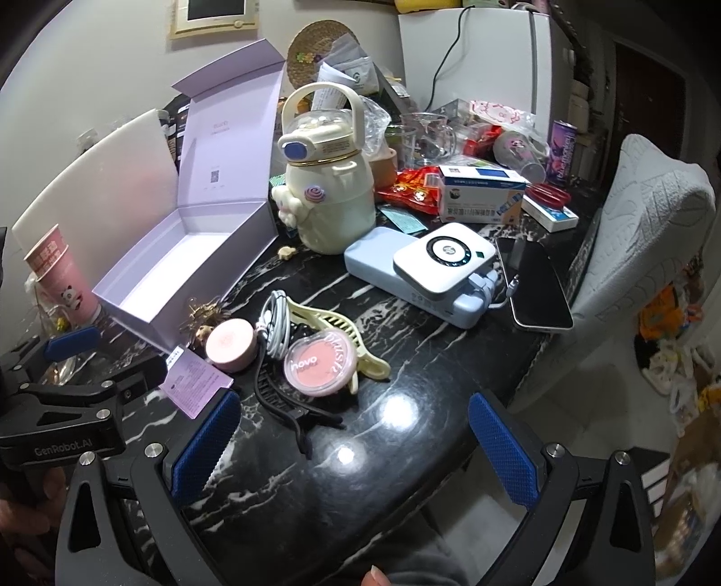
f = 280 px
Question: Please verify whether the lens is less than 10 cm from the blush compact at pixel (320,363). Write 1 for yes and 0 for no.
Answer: 0

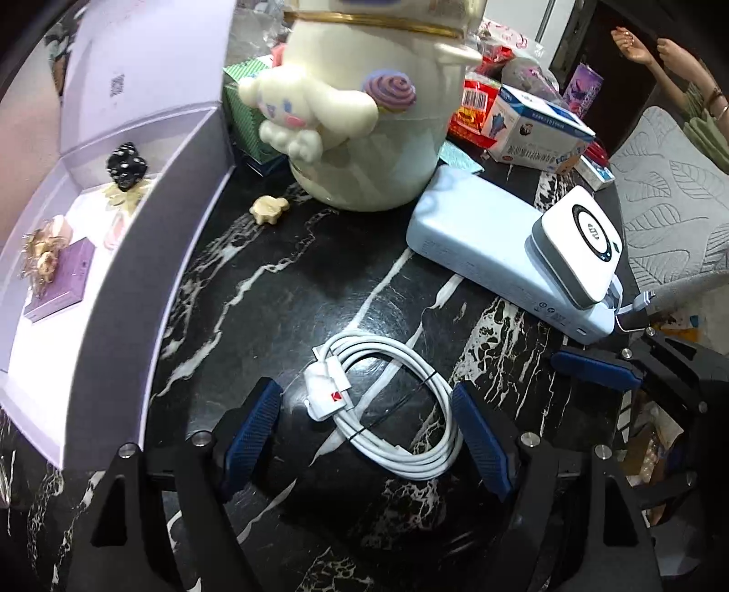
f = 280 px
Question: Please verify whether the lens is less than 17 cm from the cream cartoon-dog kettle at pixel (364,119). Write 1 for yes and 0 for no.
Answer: 1

